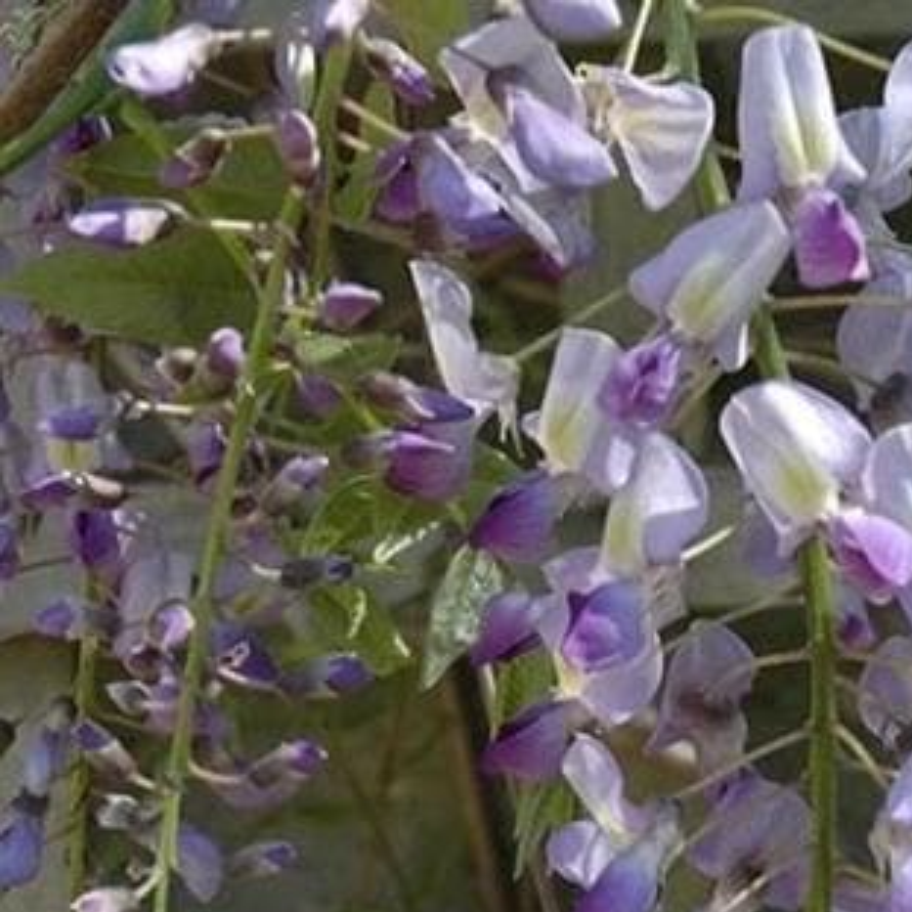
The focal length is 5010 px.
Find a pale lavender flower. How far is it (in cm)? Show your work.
Location: (716, 277)
Edge pixels: (673, 326), (775, 209)
Apparent size = sqrt((775 - 673)^2 + (326 - 209)^2) = 155 px
True size ≈ 2.0 cm
Distance from the camera = focal length * true size / apparent size = 5010 * 2.0 / 155 = 64.6 cm
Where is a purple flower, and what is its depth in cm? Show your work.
Location: (787, 118)
Edge pixels: (778, 27), (807, 282)
Apparent size = sqrt((807 - 778)^2 + (282 - 27)^2) = 257 px
True size ≈ 3.3 cm
Distance from the camera = focal length * true size / apparent size = 5010 * 3.3 / 257 = 64.3 cm
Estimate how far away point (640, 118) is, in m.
0.64
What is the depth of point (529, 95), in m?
0.64
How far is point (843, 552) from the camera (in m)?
0.63
